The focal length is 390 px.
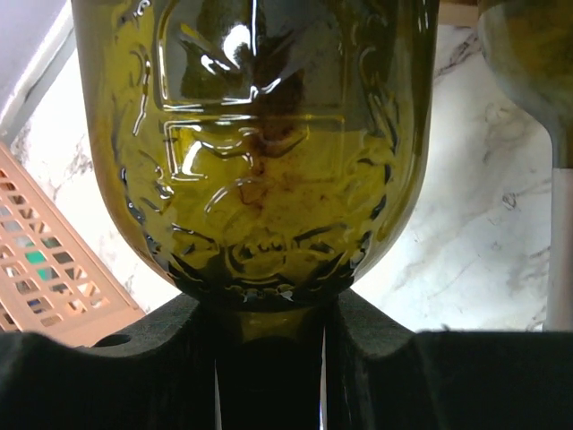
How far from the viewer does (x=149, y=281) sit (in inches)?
13.31

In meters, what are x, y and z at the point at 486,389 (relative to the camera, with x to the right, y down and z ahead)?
(0.016, 0.014, 0.031)

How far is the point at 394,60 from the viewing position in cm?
7.4

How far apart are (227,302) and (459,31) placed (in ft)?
0.625

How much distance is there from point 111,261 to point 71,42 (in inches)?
7.85

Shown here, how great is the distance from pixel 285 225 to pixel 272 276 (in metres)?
0.012

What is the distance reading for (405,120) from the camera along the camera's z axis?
8.1cm

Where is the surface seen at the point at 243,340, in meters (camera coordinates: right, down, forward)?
(-0.011, 0.031, 0.096)

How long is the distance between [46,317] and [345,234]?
0.300 m

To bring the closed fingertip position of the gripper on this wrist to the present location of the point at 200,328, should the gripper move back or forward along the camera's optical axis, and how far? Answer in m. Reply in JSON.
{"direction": "back", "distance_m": 0.058}

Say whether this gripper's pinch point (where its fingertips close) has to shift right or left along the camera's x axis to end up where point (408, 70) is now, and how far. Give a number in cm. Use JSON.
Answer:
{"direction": "right", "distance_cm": 2.8}

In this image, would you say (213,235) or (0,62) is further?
(0,62)

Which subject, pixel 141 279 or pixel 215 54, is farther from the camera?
pixel 141 279

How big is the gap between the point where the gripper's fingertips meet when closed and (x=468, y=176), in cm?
12.3

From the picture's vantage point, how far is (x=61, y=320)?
0.300 metres

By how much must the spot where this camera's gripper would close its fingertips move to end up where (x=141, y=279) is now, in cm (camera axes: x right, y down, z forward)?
(-12.4, 3.7, 19.3)

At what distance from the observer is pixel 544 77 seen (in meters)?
0.107

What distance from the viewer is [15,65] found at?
37.7cm

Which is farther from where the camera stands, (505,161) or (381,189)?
(505,161)

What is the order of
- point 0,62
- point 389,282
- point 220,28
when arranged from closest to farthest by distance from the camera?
1. point 220,28
2. point 389,282
3. point 0,62

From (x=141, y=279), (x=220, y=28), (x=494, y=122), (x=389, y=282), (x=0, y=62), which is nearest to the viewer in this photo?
(x=220, y=28)

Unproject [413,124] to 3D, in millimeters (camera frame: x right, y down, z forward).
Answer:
(27, -19, 83)

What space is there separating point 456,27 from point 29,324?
34.0cm

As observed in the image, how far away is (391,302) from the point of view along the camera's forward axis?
23.6cm

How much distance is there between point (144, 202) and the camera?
80 millimetres

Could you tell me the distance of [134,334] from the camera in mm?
78

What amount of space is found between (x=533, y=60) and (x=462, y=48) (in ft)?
0.339
